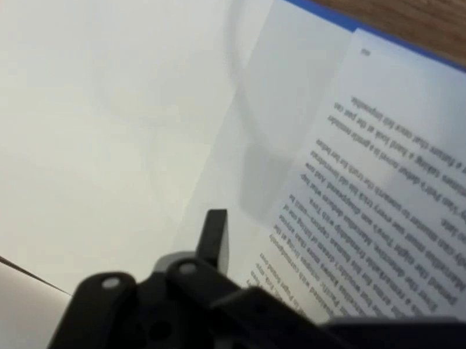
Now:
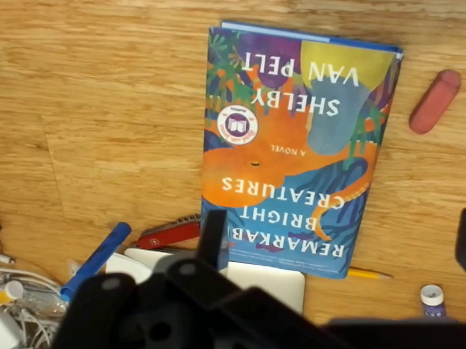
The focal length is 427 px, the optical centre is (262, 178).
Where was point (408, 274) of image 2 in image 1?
out of view
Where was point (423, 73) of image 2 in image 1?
hidden
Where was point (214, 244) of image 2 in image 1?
on the gripper
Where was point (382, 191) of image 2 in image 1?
hidden
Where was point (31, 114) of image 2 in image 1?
out of view
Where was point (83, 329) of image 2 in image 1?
on the gripper
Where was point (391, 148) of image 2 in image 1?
hidden
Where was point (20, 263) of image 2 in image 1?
out of view
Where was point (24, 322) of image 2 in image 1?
out of view
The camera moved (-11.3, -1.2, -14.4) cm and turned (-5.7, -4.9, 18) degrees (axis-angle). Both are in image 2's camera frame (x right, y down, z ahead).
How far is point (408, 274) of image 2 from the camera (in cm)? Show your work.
Match in image 1: out of view, so can't triangulate
Estimated depth ≈ 47.0 cm
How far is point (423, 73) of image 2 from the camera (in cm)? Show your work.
Match in image 1: hidden, so can't triangulate
Estimated depth ≈ 37.1 cm
